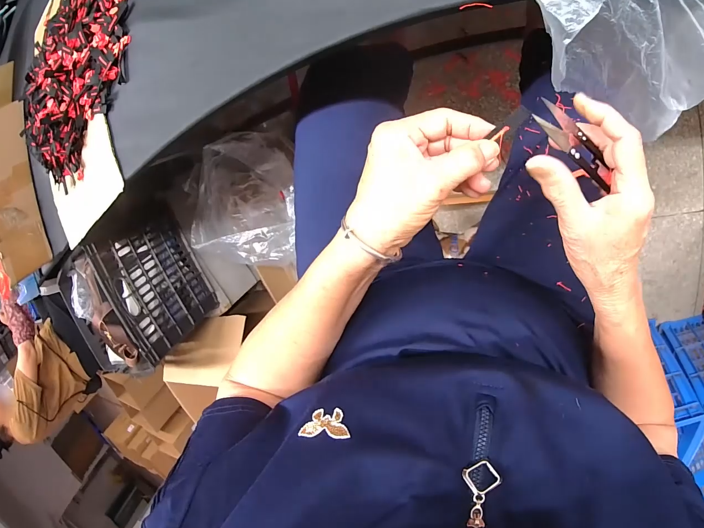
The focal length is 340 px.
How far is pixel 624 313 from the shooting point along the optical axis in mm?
189

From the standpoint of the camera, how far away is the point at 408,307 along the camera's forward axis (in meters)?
0.301

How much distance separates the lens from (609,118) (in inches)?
5.87

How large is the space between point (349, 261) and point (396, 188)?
0.196 feet

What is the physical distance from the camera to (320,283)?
25.2 centimetres

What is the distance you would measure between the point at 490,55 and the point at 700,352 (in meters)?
1.185

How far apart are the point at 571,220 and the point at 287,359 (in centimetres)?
24.7

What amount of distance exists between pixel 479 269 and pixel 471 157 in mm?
148

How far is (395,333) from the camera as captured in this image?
287 mm

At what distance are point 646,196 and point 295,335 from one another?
0.916 ft

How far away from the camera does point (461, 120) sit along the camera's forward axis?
216mm

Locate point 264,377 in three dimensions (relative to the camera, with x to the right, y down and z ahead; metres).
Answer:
(-0.084, 0.102, 0.296)

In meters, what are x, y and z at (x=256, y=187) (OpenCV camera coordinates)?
(-0.246, -0.192, 0.830)

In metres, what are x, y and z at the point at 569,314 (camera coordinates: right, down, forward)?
(0.215, 0.050, 0.288)

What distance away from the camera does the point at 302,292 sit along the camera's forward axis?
26.7cm

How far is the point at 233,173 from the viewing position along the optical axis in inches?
30.67

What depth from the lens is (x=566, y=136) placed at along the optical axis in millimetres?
174

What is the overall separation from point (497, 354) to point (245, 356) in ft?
0.737
